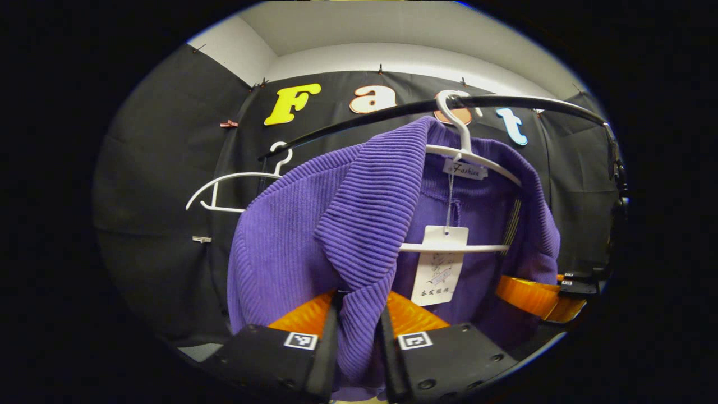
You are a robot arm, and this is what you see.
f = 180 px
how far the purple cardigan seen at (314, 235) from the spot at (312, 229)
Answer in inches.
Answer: 0.5 inches
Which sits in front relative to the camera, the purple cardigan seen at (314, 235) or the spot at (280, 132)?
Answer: the purple cardigan seen at (314, 235)
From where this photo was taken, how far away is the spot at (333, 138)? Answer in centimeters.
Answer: 72.6 centimeters
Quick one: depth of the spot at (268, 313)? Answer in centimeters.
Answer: 9.4 centimeters
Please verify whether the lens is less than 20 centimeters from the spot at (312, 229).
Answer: yep
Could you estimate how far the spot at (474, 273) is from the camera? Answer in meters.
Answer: 0.148 meters
